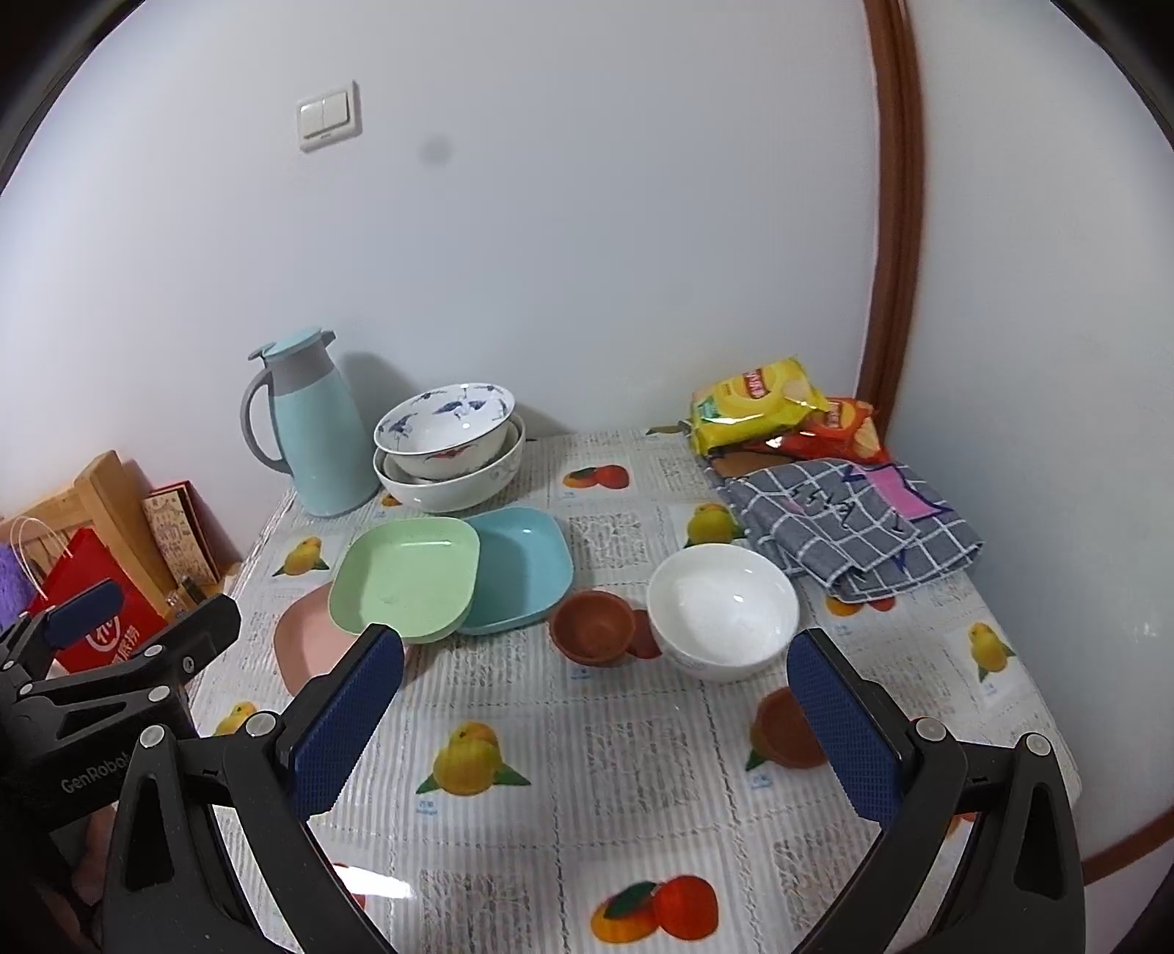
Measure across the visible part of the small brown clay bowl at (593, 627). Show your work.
Physical span ≈ 6.8 cm
Opposite edges: (556, 609), (628, 645)
Span in pixels = sqrt((628 - 556)^2 + (645 - 609)^2) = 80 px
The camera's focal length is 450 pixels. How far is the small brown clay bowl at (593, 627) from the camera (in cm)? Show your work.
Depth = focal length * physical span / span in pixels = 450 * 6.8 / 80 = 38.2 cm
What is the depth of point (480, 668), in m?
0.365
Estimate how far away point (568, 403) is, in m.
0.653
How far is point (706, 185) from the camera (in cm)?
48.4
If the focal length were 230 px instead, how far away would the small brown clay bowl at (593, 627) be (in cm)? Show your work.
Depth = focal length * physical span / span in pixels = 230 * 6.8 / 80 = 19.6 cm
